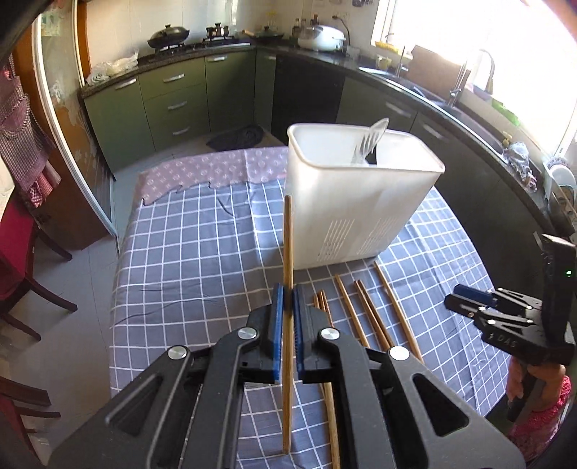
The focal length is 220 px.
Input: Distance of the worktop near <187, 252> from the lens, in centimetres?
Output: About 26.8 cm.
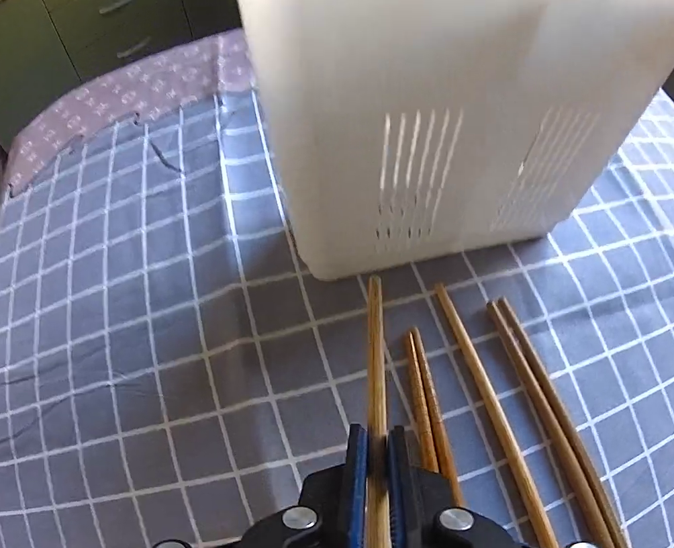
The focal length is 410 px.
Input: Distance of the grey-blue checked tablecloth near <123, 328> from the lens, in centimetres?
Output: About 18.6 cm.
